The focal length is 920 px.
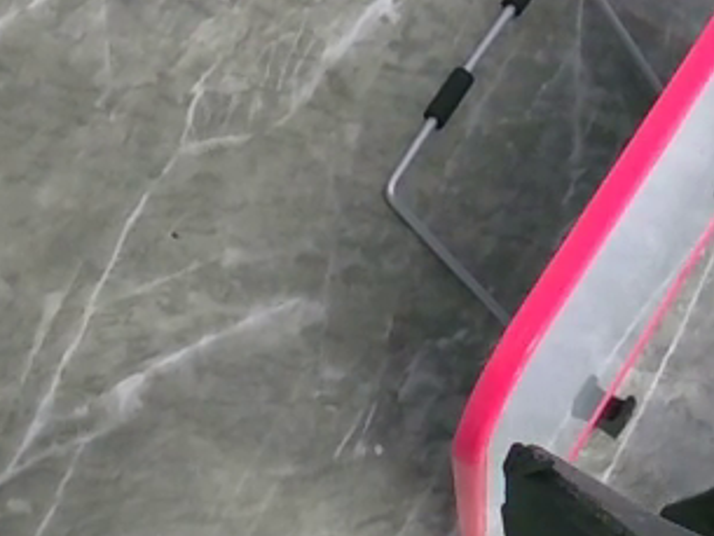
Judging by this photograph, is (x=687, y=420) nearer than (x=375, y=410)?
No

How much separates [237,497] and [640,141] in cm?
23.2

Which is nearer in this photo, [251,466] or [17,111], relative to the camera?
[17,111]

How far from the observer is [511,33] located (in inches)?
17.08

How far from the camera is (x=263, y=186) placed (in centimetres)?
36.3

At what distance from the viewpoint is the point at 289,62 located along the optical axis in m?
0.368

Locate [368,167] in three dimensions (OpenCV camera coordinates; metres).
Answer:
(0.004, -0.042, 0.392)

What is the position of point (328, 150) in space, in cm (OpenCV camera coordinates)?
(-1.2, -4.7, 38.0)

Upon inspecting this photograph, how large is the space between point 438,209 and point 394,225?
0.026 meters

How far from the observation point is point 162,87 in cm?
33.8

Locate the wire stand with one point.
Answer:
[450,94]

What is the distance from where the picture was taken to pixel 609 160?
475 millimetres

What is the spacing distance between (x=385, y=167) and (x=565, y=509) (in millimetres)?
289

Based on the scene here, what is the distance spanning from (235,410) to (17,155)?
0.419 feet

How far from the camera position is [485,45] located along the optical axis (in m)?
0.422

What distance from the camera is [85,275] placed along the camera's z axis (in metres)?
0.323

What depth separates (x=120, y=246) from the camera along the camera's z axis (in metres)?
0.331
